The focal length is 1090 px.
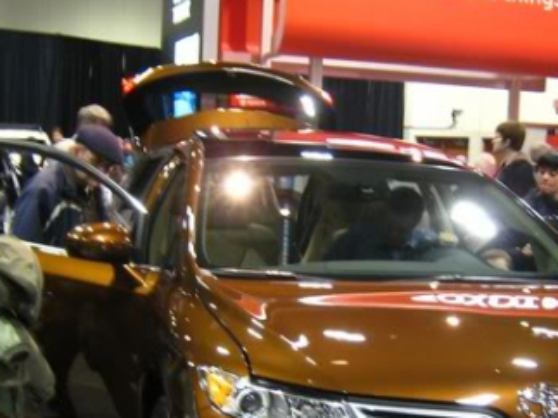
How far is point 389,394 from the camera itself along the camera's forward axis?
2.64 metres

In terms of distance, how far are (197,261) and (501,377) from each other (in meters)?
1.10

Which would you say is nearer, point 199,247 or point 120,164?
point 199,247

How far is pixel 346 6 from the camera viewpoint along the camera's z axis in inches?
308

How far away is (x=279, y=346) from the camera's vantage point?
2.82m

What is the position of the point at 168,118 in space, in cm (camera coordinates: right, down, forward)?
(-64, -52, 634)

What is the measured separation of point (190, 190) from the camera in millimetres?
3706

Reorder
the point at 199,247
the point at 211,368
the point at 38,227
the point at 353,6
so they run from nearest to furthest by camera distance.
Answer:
1. the point at 211,368
2. the point at 199,247
3. the point at 38,227
4. the point at 353,6

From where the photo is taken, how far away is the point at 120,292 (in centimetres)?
373

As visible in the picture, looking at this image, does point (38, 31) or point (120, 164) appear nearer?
point (120, 164)

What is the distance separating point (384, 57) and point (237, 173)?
453 cm

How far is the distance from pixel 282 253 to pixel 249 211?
0.61ft

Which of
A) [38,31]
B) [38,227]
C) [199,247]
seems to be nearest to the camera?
[199,247]

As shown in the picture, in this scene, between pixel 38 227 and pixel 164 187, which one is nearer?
pixel 164 187

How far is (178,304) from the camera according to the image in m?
3.23

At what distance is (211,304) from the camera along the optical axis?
3.11m

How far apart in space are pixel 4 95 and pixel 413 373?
2087 centimetres

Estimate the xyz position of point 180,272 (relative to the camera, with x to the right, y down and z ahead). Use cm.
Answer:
(-30, 20, 339)

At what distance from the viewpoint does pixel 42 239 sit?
5.72m

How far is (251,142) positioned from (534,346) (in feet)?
4.95

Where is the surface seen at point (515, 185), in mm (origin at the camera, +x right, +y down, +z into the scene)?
(1532, -151, 7018)

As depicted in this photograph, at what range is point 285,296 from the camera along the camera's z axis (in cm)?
314

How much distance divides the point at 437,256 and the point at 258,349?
108 cm
